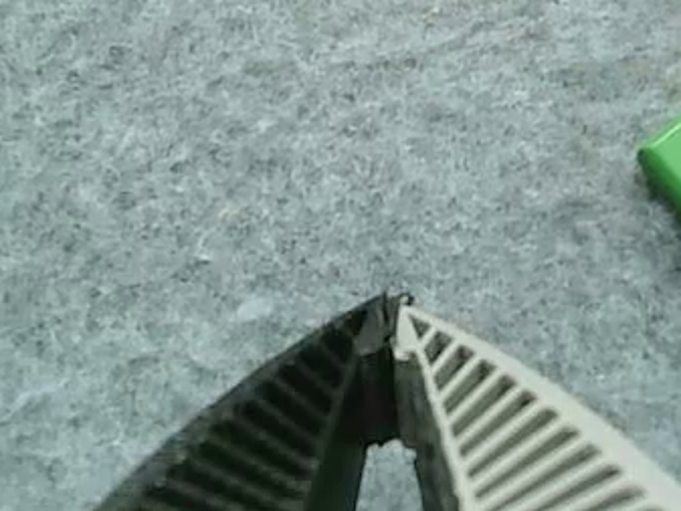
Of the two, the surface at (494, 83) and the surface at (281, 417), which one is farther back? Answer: The surface at (494, 83)
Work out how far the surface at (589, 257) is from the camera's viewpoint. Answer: 144mm
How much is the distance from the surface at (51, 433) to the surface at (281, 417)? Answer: 75mm
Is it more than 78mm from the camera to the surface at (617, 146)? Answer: Yes
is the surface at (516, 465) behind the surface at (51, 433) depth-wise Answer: No
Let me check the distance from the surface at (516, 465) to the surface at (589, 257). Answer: 61mm
